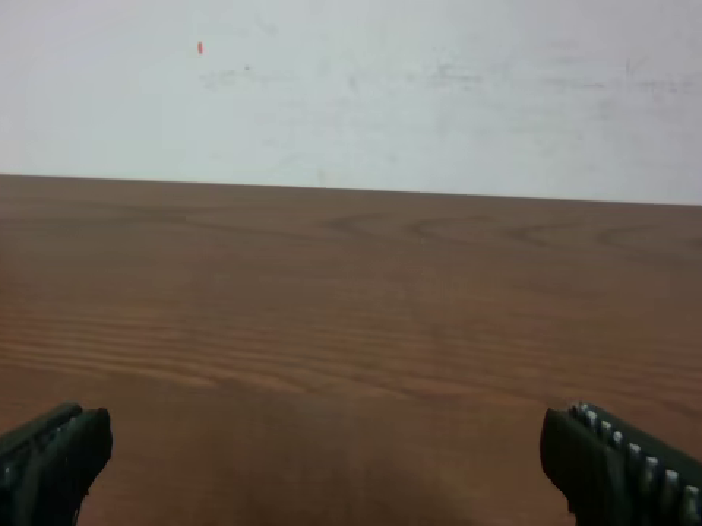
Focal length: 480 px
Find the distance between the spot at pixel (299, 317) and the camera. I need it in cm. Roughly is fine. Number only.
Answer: 40
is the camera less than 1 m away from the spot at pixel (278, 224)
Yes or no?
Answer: yes
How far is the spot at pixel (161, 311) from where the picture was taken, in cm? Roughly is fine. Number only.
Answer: 40
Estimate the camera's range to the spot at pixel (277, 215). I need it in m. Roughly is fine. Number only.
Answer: 0.56
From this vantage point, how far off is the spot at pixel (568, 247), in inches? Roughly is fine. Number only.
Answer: 20
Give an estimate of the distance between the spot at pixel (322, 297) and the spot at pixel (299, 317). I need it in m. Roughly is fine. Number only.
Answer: 0.03
